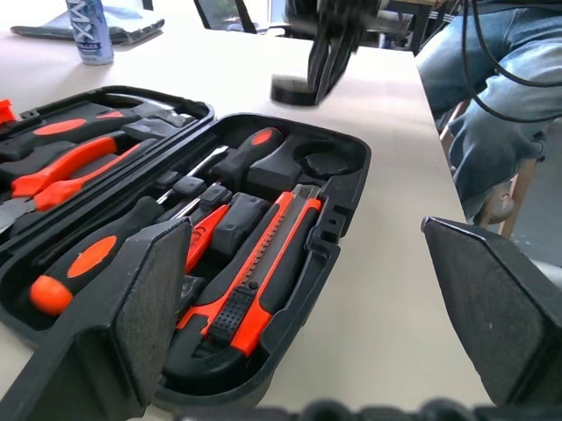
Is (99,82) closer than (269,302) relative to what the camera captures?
No

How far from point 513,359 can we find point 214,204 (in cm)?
18.0

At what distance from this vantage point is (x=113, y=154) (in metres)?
0.27

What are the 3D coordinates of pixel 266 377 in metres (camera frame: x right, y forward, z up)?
(-0.005, 0.129, -0.063)

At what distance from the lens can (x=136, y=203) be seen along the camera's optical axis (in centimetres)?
22.2

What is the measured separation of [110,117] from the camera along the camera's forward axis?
0.30 meters

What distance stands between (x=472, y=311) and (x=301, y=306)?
0.284 ft

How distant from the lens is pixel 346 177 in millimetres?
249

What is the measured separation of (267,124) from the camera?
0.30 meters

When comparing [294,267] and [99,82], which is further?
[99,82]

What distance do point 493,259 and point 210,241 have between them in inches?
6.06

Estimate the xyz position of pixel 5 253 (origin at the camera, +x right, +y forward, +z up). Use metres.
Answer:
(-0.137, 0.169, -0.022)

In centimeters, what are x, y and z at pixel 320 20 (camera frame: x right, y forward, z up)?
(3.0, 26.1, 14.6)

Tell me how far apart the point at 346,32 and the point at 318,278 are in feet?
0.64

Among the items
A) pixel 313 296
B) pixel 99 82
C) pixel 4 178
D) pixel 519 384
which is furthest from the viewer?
pixel 99 82

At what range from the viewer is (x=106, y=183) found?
21.8cm

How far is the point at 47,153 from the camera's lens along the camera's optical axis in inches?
9.85

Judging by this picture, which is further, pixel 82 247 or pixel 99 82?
pixel 99 82

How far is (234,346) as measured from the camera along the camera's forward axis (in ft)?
0.47

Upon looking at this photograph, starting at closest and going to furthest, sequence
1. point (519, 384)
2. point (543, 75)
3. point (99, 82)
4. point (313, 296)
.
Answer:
point (519, 384) → point (313, 296) → point (99, 82) → point (543, 75)

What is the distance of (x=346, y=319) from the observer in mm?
174

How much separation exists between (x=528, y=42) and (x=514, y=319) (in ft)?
2.79
